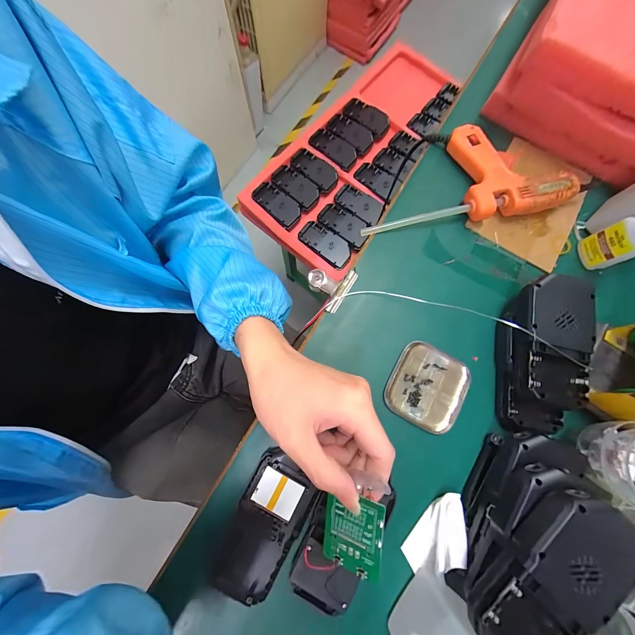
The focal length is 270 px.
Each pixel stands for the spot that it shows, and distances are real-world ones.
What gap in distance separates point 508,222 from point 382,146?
446 millimetres

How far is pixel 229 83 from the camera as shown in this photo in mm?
925

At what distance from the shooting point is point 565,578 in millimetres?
165

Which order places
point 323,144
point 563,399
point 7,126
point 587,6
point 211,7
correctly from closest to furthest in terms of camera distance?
point 7,126 → point 563,399 → point 587,6 → point 323,144 → point 211,7

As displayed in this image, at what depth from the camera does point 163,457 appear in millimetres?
388

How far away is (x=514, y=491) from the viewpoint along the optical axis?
20.1 centimetres

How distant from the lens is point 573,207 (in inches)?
11.85

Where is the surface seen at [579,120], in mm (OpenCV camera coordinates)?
(267, -200, 275)

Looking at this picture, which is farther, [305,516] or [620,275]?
[620,275]

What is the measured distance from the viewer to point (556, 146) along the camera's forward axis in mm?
314

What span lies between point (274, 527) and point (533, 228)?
15.56 inches

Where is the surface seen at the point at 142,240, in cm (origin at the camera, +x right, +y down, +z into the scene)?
(-18.0, -7.9, 27.8)

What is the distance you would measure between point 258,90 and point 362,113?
68.3cm

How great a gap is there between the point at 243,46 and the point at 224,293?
114.4cm

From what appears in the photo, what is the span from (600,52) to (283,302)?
37.5 centimetres

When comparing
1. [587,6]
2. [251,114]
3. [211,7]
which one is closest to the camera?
[587,6]

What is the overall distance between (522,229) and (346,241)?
1.030 feet

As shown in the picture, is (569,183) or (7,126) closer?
(7,126)

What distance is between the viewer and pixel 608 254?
26.7 centimetres

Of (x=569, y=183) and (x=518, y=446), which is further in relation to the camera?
(x=569, y=183)

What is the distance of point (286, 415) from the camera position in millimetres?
187

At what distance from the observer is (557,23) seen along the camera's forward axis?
242 mm

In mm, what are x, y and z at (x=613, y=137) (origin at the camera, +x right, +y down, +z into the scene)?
(304, -185, 277)
